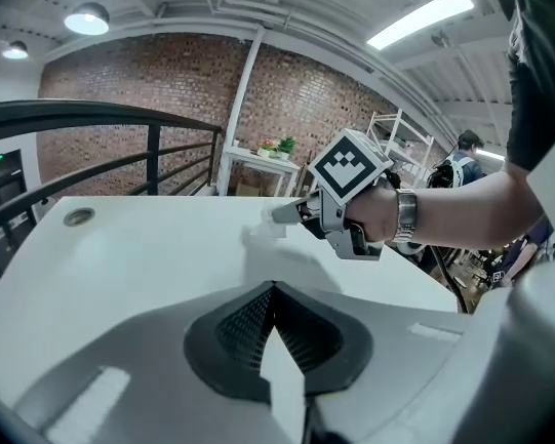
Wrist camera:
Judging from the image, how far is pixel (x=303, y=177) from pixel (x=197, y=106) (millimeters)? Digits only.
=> 1973
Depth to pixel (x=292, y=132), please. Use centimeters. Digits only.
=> 212.4
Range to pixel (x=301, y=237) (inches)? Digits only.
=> 13.6
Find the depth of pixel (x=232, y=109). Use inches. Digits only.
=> 68.5
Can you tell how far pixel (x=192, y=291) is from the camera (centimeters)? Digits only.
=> 16.5
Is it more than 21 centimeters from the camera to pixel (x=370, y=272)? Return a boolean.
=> true
